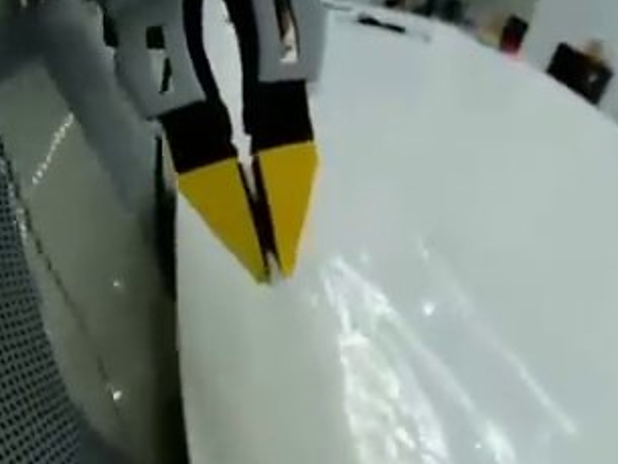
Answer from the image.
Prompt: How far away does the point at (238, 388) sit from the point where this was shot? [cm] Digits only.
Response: 19.2

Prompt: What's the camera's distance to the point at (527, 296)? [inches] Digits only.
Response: 11.2

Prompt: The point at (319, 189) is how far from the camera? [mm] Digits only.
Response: 339

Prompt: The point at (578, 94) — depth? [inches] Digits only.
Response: 82.1

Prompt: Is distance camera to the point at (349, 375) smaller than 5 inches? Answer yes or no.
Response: No.

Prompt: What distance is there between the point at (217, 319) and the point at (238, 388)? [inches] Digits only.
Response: 1.7

